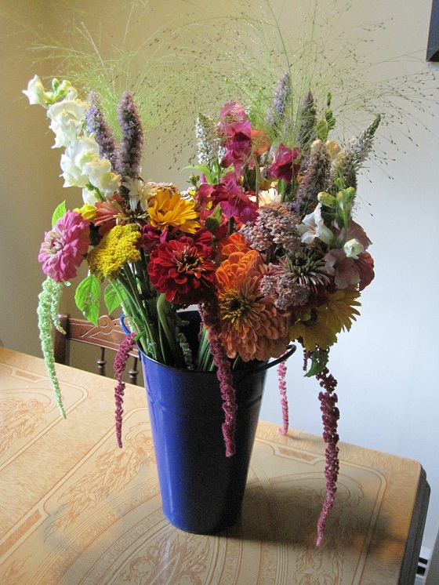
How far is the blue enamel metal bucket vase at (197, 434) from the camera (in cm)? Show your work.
Edges: (213, 372), (213, 533)
True size ≈ 23.3 cm
Apparent size = 533 - 372 = 161 px
Focal length ≈ 500 px
Depth = focal length · true size / apparent size = 500 · 23.3 / 161 = 72.4 cm
